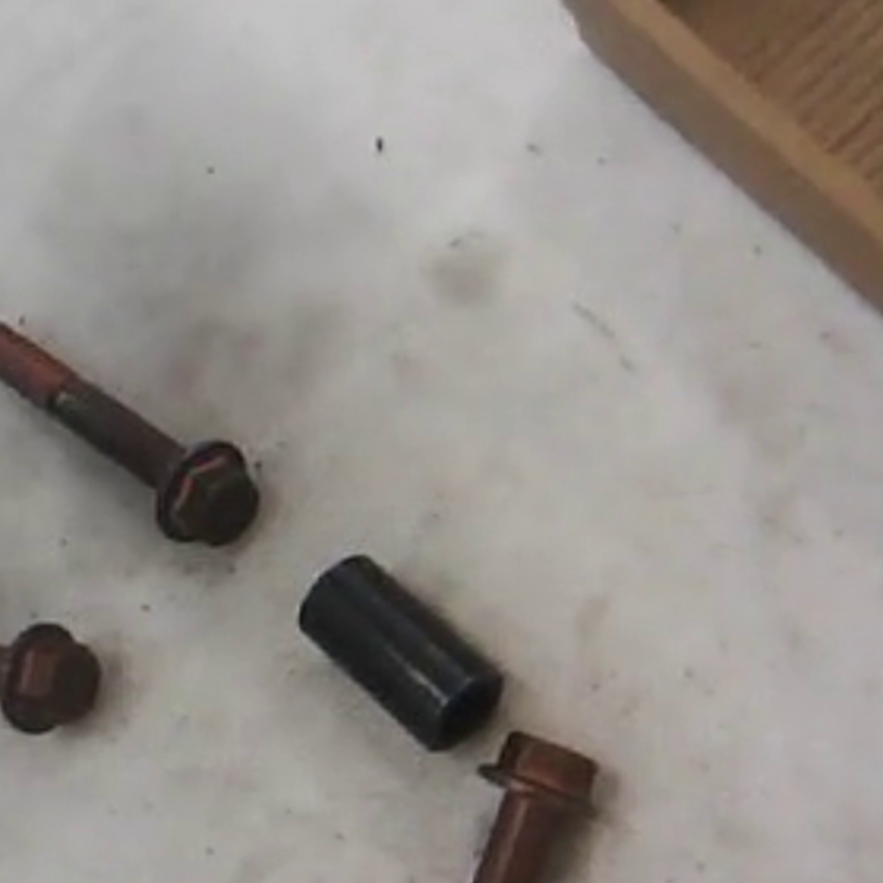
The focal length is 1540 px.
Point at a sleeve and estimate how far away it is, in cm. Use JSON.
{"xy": [402, 651], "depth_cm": 25.0}
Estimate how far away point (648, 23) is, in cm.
23.9
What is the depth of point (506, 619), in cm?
26.3
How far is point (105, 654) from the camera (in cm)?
28.5
